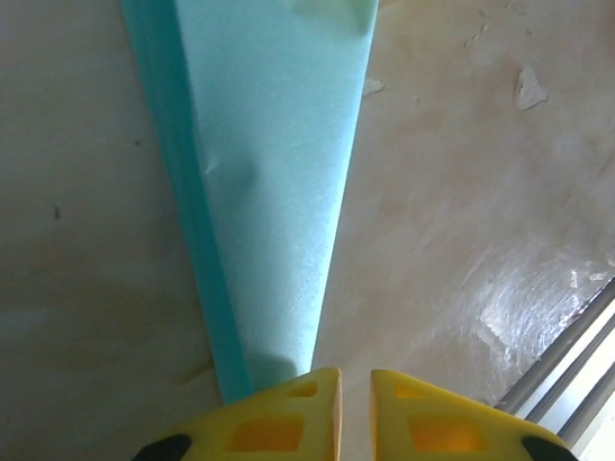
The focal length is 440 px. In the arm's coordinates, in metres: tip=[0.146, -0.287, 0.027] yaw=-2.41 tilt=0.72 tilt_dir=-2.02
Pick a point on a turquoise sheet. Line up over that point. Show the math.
Turquoise sheet: at (251, 45)
Going straight down, the gripper lands at: (315, 363)
Offset right in the image ≈ -0.015 m
Offset up in the image ≈ 0.069 m
Image right, in the arm's axes = (cos(yaw), sin(yaw)) = (cos(-2.41), sin(-2.41)) = (-0.744, -0.668)
Image up, in the arm's axes = (-sin(yaw), cos(yaw)) = (0.668, -0.744)
Move = offset right × image right + offset up × image up = -0.015 × (-0.744, -0.668) + 0.069 × (0.668, -0.744) = (0.057, -0.041) m
New position = tip + move = (0.146, -0.287) + (0.057, -0.041) = (0.203, -0.328) m
Distance to move = √(0.057² + (-0.041)²) = 0.070 m
Lined up already (within 0.02 m)? 0.070 ≥ 0.02, so no
